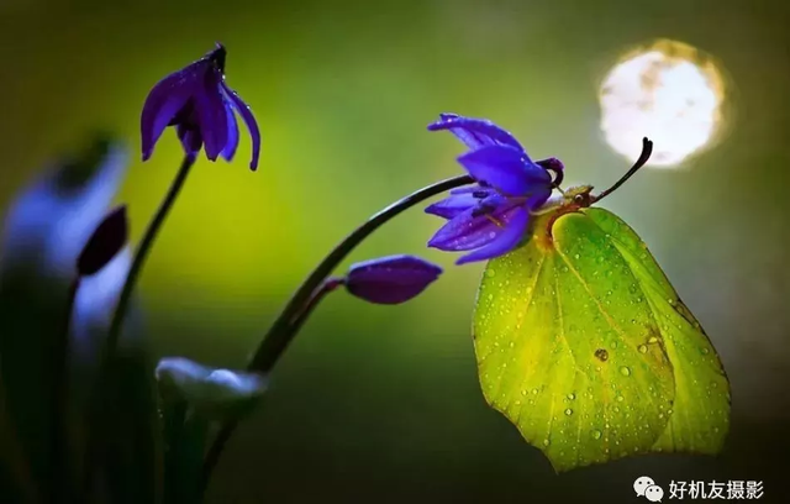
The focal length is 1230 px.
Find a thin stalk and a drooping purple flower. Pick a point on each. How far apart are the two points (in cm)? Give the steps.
Thin stalk: pixel (307, 302), depth ≈ 16.4 cm
Drooping purple flower: pixel (493, 193), depth ≈ 15.5 cm
Gap in the image plane ≈ 2.8 cm
Depth gap = 16.4 - 15.5 = 0.9 cm
Total distance = √(gap in the image plane² + depth gap²) = √(2.8² + 0.9²) = 2.9 cm
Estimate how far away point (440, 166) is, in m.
0.203
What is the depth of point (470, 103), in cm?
20.4
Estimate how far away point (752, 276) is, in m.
0.194
